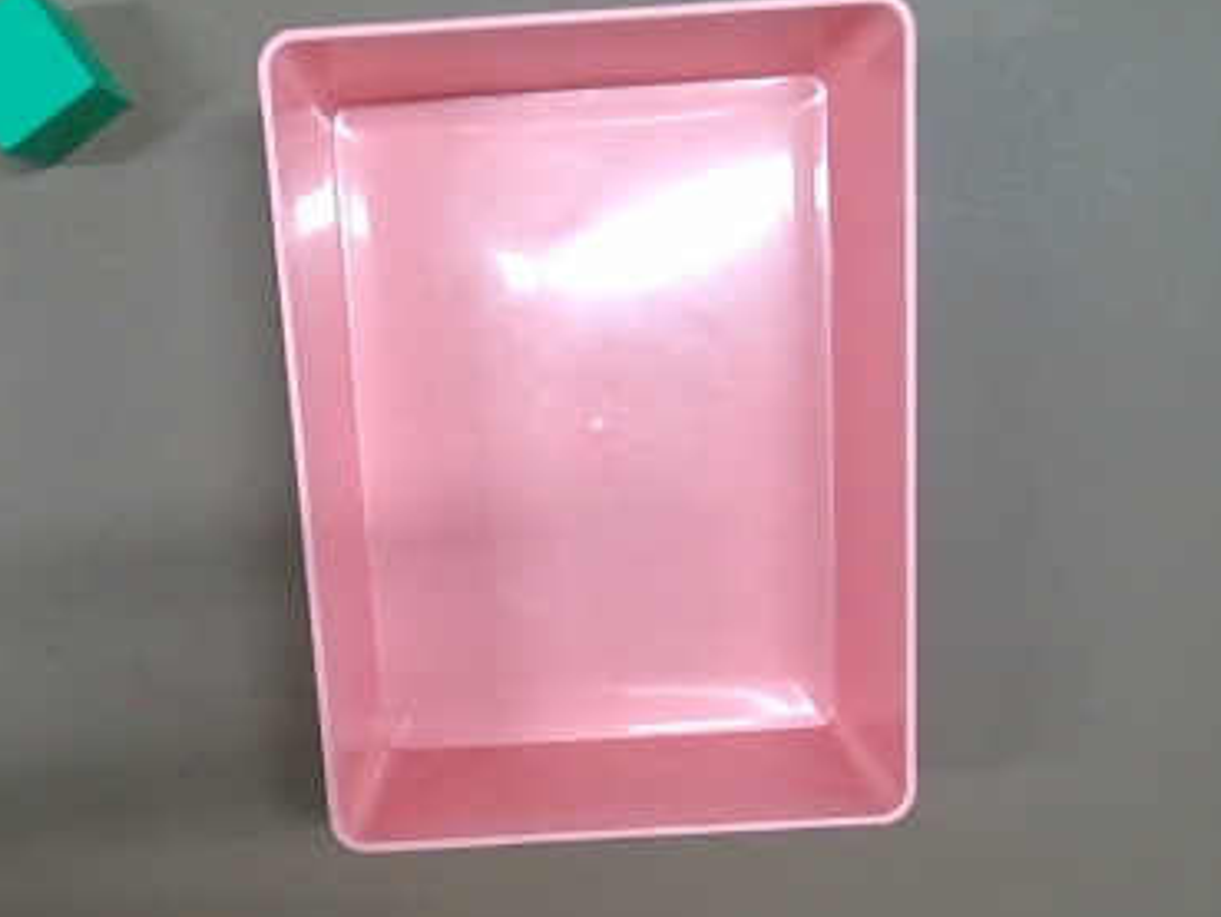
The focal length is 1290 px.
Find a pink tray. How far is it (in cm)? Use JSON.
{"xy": [296, 432], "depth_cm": 50.6}
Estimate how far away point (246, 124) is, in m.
0.566
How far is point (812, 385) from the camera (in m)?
0.588
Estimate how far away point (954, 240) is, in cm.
57.3
